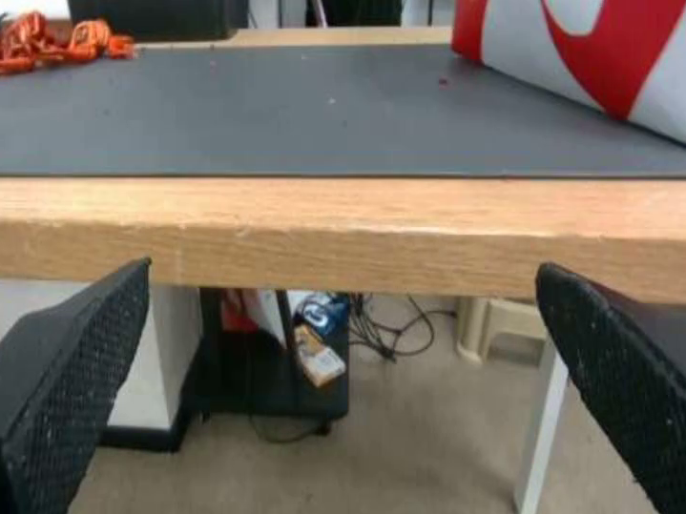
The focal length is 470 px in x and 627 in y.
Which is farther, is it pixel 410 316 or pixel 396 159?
pixel 410 316

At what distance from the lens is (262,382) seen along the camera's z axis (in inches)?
49.46

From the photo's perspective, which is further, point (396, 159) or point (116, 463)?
point (116, 463)

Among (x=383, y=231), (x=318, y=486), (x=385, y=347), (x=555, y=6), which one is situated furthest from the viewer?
(x=385, y=347)

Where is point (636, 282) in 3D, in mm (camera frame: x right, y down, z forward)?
(97, 6, 163)

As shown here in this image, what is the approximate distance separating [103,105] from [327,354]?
102.1cm

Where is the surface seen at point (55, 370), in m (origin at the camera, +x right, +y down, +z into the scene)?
(-0.049, 0.015, 0.075)

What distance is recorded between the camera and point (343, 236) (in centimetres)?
16.0

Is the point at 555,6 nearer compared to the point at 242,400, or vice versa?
the point at 555,6

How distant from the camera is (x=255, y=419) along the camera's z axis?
1.253 meters

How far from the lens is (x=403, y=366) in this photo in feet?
4.762

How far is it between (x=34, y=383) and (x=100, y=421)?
0.021 m

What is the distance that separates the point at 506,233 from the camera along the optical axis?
0.520ft

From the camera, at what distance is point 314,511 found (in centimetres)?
105.5

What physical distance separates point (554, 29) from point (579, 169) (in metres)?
0.144

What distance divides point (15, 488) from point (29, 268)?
5.11 inches

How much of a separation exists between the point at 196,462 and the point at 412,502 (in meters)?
0.532

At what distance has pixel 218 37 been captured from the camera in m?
0.650

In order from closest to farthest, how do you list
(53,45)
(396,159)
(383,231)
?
1. (383,231)
2. (396,159)
3. (53,45)

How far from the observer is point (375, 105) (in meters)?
0.306

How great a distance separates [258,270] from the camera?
6.55 inches

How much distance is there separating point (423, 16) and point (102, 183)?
2.535 m

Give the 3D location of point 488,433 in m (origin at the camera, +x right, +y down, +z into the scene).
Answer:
(0.378, 0.350, 1.261)
